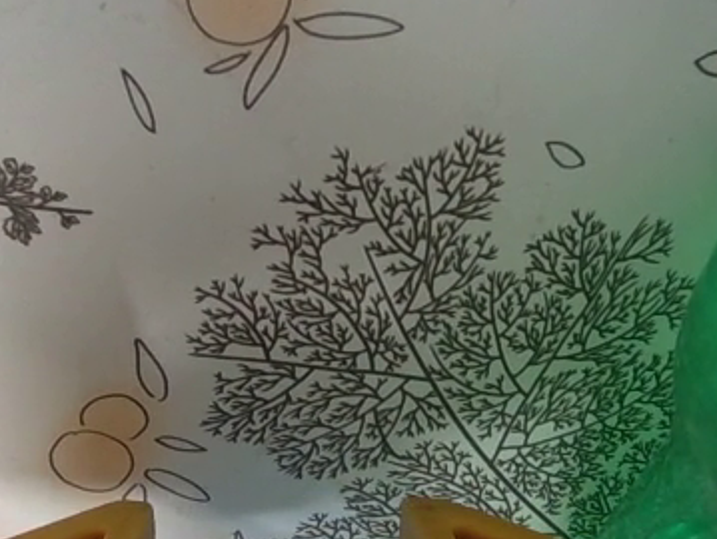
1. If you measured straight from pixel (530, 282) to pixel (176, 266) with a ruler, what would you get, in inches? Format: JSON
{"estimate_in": 1.7}
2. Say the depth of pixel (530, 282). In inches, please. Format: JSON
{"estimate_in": 3.9}
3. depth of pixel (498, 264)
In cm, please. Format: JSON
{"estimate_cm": 9.6}
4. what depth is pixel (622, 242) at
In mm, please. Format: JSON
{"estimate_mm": 99}
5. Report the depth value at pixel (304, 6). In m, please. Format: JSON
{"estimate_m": 0.074}
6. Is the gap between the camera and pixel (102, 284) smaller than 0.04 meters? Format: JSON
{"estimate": false}
